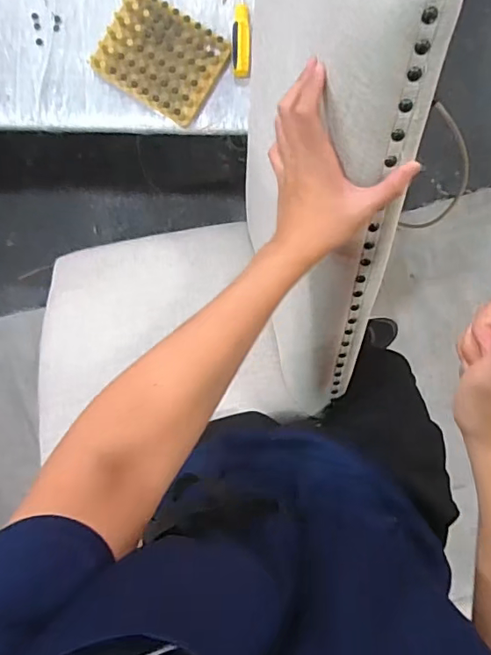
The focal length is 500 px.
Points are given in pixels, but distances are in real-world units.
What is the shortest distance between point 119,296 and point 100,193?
0.647 meters

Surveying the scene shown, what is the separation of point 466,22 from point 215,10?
847 mm

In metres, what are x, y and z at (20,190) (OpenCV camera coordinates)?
(-0.648, -0.398, 1.489)

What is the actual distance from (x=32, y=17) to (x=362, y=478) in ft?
3.072

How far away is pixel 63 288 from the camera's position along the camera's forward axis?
99.9 centimetres

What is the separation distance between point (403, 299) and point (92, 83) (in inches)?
36.32

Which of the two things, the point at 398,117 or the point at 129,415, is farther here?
the point at 398,117

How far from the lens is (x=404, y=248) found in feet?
4.584

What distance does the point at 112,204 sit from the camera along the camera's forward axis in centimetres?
146.7

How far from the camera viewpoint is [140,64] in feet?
2.812

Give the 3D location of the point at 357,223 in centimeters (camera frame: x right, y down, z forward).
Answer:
(10.1, -9.4, 44.6)

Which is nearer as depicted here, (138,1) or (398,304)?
(138,1)

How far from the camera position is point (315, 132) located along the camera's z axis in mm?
420

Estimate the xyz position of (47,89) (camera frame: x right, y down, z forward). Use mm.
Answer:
(-348, -423, 904)

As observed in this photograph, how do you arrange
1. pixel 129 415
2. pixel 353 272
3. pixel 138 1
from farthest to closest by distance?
pixel 138 1 → pixel 353 272 → pixel 129 415

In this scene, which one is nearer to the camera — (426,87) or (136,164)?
(426,87)

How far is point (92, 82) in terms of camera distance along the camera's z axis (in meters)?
0.896

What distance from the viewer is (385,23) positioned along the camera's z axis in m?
0.349

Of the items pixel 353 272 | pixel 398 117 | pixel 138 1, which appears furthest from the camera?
pixel 138 1

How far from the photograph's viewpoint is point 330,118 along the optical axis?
428mm

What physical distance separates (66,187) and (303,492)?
128.5cm

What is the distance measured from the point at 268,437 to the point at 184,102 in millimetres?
608

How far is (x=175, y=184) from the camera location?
1.435 m
